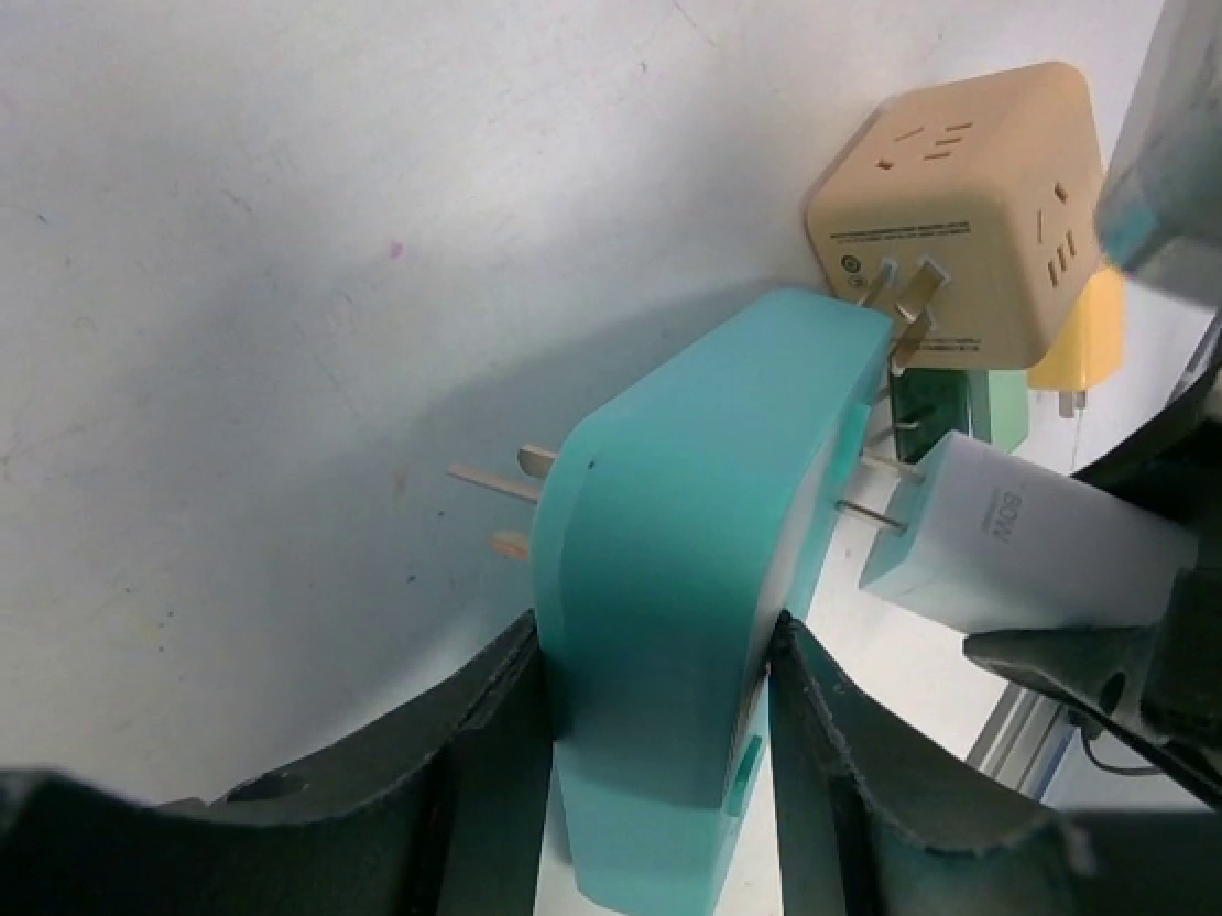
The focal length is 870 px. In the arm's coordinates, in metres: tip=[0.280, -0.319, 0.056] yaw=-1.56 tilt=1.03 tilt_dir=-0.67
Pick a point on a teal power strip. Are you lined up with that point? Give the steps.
Teal power strip: pixel (688, 509)
Going straight down, the gripper lands at: (515, 592)
Offset right in the image: about -0.019 m, after correcting for the viewing angle (in raw pixels, the point is right of the landing spot)
Offset up in the image: about 0.025 m
Image right, in the arm's axes = (cos(yaw), sin(yaw)) = (cos(-1.56), sin(-1.56)) = (0.011, -1.000)
Image up, in the arm's axes = (-sin(yaw), cos(yaw)) = (1.000, 0.011)
Move = offset right * image right + offset up * image up = -0.019 * (0.011, -1.000) + 0.025 * (1.000, 0.011) = (0.025, 0.019) m
Goal = tip + move = (0.280, -0.319) + (0.025, 0.019) = (0.305, -0.300) m
Length of the move = sqrt(0.025^2 + 0.019^2) = 0.031 m
Lined up (within 0.02 m)? 0.031 >= 0.02, so no
